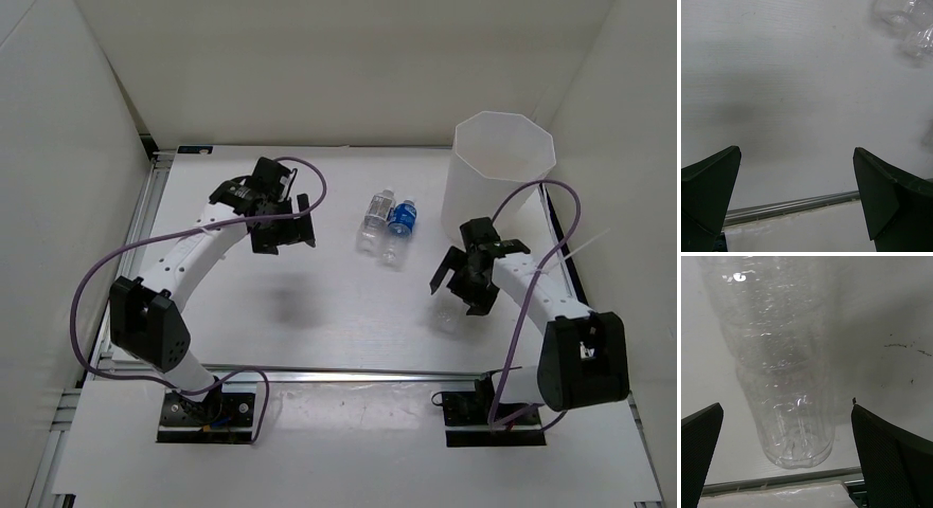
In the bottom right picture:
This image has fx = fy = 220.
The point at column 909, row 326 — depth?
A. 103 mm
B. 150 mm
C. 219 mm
B. 150 mm
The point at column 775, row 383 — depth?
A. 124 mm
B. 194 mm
B. 194 mm
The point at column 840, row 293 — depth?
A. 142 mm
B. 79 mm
A. 142 mm
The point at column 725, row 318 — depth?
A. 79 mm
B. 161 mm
B. 161 mm
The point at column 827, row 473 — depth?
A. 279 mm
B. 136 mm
A. 279 mm
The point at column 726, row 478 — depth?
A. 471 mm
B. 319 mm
B. 319 mm
